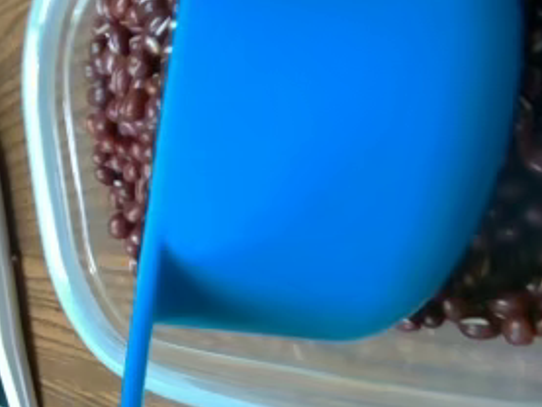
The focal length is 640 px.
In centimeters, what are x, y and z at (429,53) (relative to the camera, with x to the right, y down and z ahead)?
(2.1, -2.0, 9.4)

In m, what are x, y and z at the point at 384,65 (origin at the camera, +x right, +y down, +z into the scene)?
(0.015, -0.019, 0.093)

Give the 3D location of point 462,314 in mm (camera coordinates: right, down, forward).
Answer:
(39, 23, 142)

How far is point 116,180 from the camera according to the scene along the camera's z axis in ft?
0.576

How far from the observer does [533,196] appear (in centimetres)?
13.6

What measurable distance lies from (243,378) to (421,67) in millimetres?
81

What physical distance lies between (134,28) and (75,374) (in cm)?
20.5

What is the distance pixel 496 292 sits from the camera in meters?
0.139

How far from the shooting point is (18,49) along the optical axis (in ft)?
0.979

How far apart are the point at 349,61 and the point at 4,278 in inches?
10.87

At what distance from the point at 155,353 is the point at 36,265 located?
18.0cm

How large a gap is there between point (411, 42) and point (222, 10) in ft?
0.086

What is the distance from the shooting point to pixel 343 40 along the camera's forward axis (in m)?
0.091

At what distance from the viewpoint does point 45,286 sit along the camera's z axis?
0.312 m

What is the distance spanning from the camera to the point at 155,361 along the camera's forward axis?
15.7 cm

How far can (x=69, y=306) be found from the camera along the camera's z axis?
169 mm

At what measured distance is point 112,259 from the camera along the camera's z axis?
7.00 inches
